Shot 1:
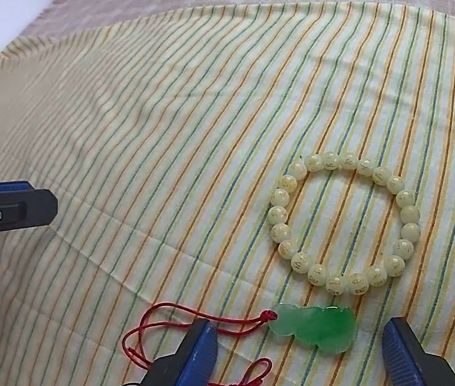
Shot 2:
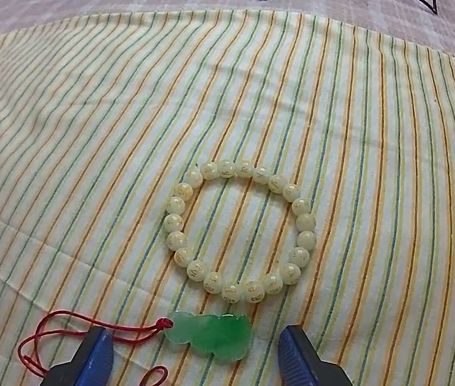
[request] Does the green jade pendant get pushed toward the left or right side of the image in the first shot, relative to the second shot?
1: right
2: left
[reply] 1: right
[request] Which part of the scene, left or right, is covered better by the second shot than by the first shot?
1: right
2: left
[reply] 1: right
